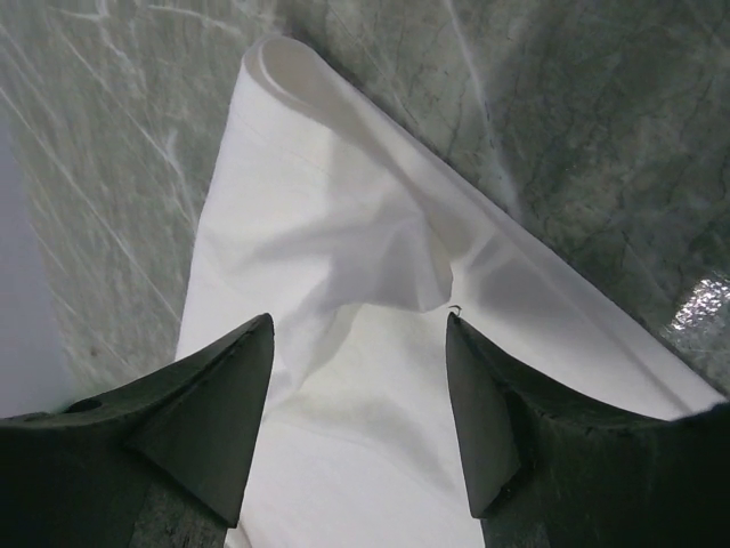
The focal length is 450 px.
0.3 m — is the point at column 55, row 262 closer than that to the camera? No.
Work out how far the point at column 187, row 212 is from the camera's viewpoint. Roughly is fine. The point at column 187, row 212 sits 0.25 m from the camera.
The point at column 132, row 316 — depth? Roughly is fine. Measured from the camera, the point at column 132, row 316 is 0.37 m away.
